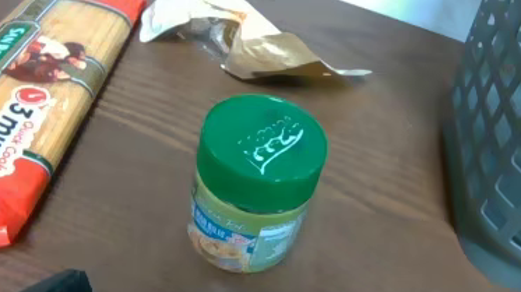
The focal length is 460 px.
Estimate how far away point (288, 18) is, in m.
0.527
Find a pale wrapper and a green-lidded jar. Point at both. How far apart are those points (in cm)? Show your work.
Pale wrapper: at (199, 10), depth ≈ 40.6 cm
Green-lidded jar: at (263, 141), depth ≈ 22.7 cm
Difference in the image plane ≈ 13.9 cm
Depth difference = 40.6 - 22.7 = 17.9 cm
Distance = sqrt(difference in the image plane^2 + depth difference^2) = sqrt(13.9^2 + 17.9^2) = 22.7 cm
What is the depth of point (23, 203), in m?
0.238
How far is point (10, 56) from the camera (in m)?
0.306
